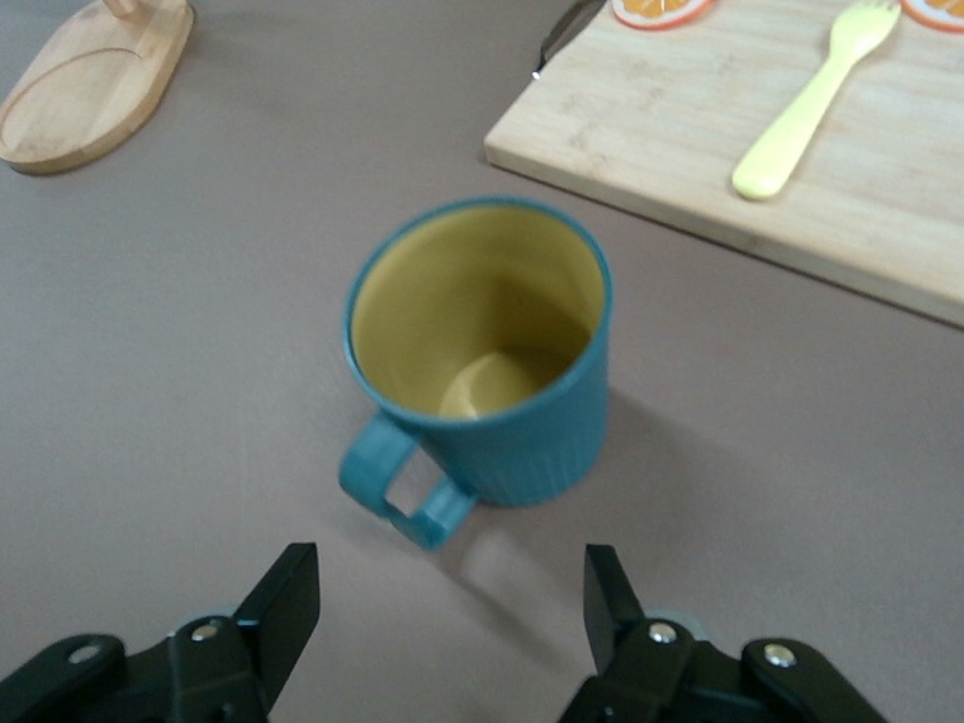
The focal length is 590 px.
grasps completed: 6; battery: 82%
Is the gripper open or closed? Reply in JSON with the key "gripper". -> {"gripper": "open"}
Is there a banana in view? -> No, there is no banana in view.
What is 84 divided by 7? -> 12
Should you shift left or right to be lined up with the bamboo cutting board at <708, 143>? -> Right
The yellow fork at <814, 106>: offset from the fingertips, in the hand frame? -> Right: 171 millimeters, up: 180 millimeters, forward: 136 millimeters
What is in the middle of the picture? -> A blue mug
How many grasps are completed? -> 6 grasps
